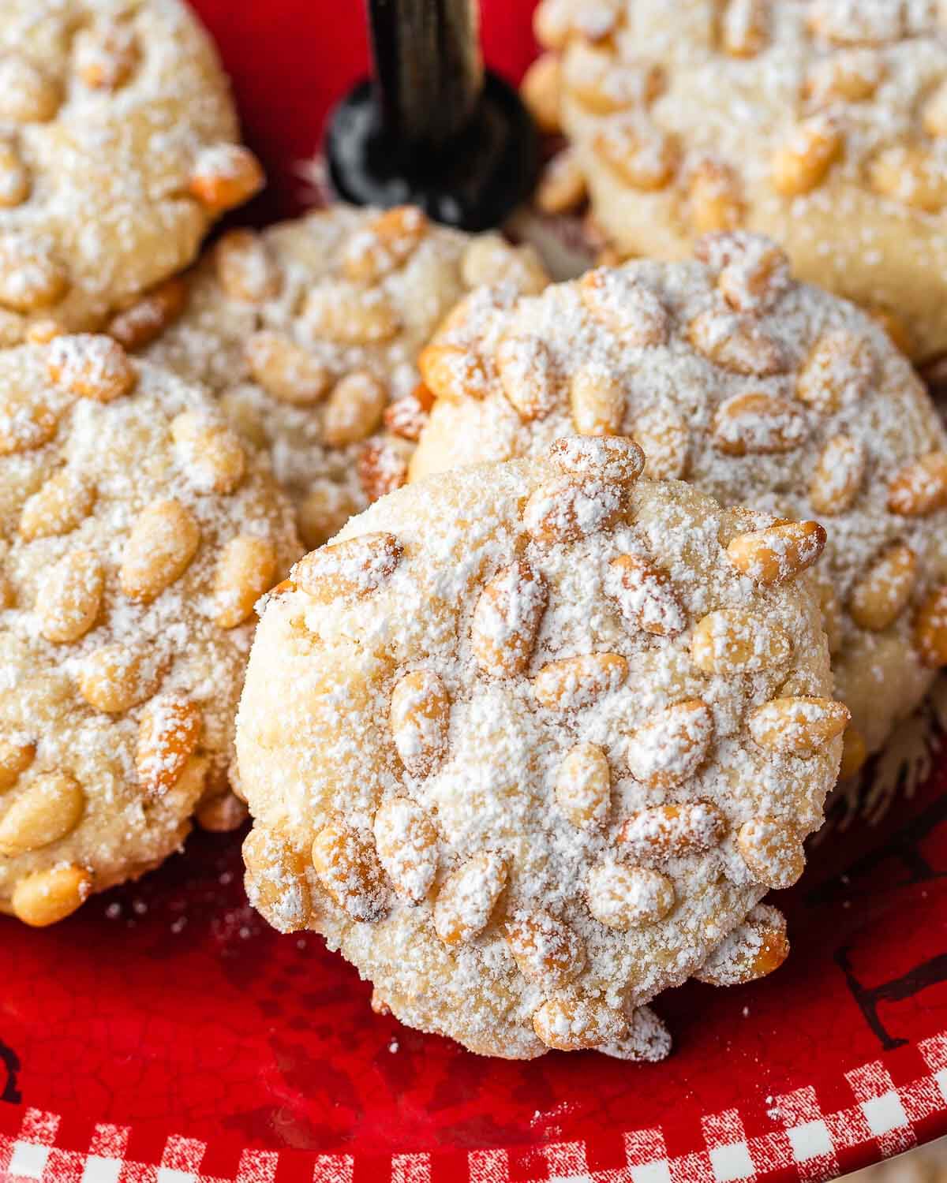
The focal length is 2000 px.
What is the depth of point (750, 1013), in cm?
19.2
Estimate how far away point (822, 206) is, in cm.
21.7
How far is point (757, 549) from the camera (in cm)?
17.6
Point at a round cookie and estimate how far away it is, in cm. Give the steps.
Position in the image: (535, 751)
Edges: (341, 950), (757, 520)
Size in the image = √((757 − 341)² + (950 − 520)²) = 598 px
Physical size ≈ 5.3 cm
Distance from the camera = focal length × physical size ÷ size in the image = 2000 × 5.3 ÷ 598 = 17.7 cm
